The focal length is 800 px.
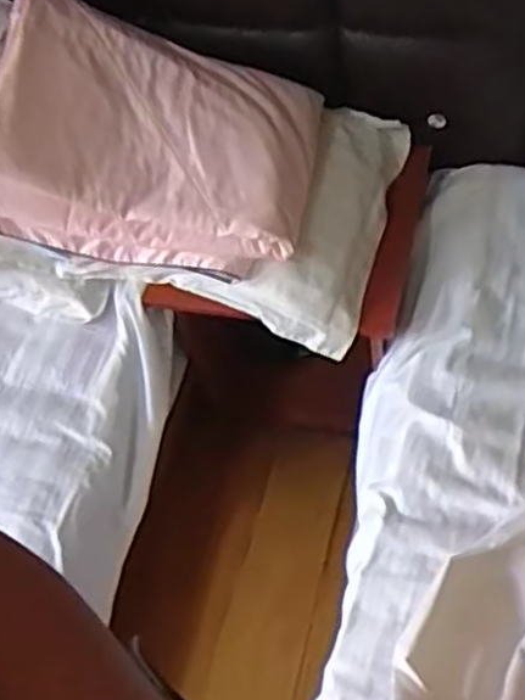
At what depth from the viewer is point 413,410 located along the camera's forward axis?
1181 mm

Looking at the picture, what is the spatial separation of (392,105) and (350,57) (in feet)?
0.366

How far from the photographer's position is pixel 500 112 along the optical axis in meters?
1.308

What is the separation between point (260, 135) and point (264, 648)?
0.985 m

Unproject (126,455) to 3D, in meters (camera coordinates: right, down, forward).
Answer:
(-0.212, 0.165, 1.269)

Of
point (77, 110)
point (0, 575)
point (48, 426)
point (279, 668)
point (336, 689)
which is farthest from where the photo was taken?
point (279, 668)

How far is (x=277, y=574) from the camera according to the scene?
162.7cm

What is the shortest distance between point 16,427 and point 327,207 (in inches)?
23.65

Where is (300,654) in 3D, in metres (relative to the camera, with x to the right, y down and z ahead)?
(0.075, 0.592, 1.580)

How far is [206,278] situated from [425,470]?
0.447 metres

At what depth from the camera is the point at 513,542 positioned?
101.0 centimetres

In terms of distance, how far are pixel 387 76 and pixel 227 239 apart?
406mm

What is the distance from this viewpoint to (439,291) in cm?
127.5

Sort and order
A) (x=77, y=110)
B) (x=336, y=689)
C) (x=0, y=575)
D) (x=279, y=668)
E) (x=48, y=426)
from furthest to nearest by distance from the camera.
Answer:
(x=279, y=668) > (x=48, y=426) > (x=77, y=110) > (x=336, y=689) > (x=0, y=575)

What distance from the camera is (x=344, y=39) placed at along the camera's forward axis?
127.1 centimetres

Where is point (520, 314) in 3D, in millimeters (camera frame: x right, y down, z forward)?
(400, -55, 1230)

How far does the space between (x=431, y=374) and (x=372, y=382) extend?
106 millimetres

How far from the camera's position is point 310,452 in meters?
1.630

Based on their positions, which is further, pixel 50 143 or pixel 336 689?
pixel 50 143

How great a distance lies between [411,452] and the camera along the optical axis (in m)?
1.151

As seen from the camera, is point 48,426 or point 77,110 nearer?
point 77,110

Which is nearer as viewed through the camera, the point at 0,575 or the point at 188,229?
the point at 0,575

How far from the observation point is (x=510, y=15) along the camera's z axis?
1.173 meters
